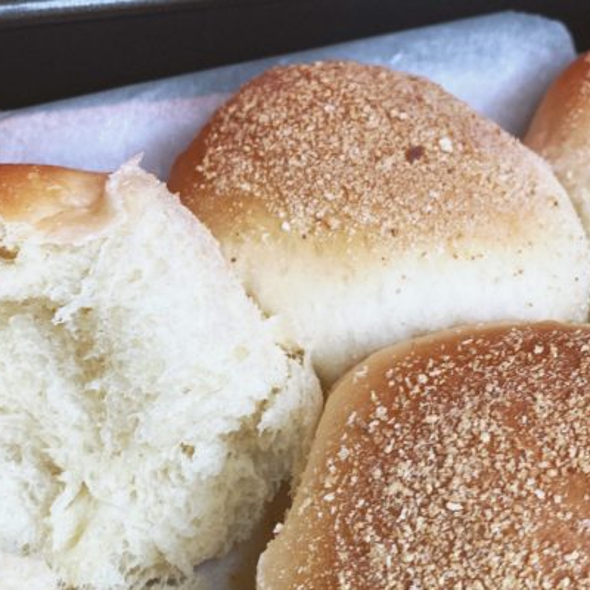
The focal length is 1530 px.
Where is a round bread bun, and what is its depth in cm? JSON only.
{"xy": [379, 210], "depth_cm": 28.5}
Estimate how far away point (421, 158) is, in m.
0.294
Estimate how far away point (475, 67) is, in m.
0.350
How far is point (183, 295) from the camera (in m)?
0.256
